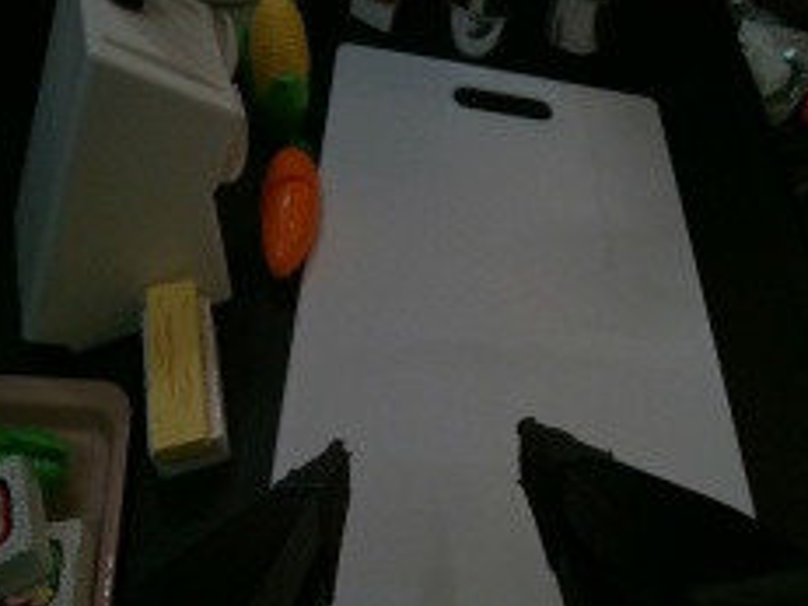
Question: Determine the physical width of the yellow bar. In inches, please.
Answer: 1.5 inches

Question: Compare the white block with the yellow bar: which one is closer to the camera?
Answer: The white block

